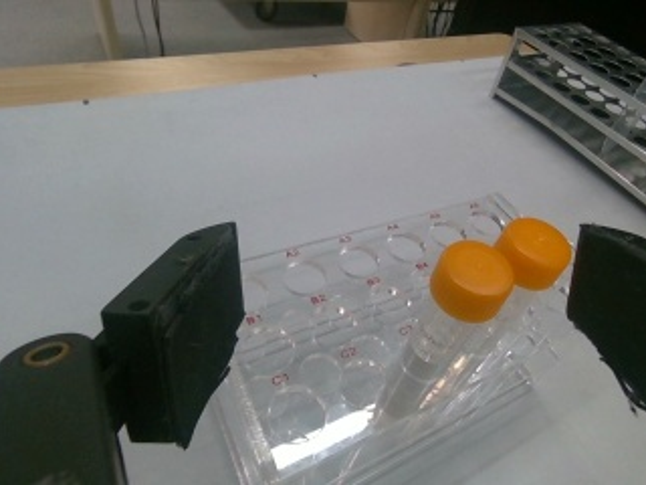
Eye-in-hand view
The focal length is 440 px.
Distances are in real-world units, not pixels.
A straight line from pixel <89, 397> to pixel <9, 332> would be 20.1 cm long.
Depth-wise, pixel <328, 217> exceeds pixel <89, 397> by 24.2 cm.
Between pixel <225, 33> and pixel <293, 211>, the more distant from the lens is pixel <225, 33>.
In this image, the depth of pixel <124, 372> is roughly 6.6 cm.
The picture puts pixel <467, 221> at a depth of 20.4 cm.
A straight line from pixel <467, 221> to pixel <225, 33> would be 212.2 cm long.
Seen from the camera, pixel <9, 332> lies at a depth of 21.6 cm.
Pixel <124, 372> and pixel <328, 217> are 23.5 cm apart.
